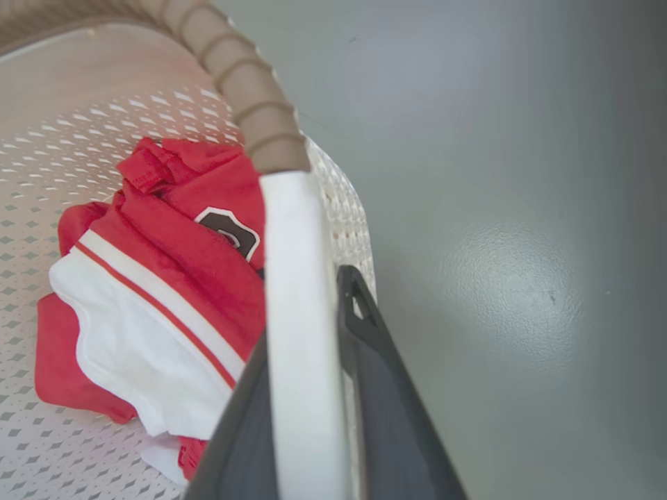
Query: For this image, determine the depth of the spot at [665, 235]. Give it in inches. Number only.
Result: 10.8
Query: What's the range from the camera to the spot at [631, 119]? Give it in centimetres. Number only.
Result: 28.6
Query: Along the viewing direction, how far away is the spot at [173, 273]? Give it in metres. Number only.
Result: 0.170
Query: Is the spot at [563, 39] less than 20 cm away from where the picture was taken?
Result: no
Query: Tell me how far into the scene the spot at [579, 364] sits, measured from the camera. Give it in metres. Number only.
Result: 0.294
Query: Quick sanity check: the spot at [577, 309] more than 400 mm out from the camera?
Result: no
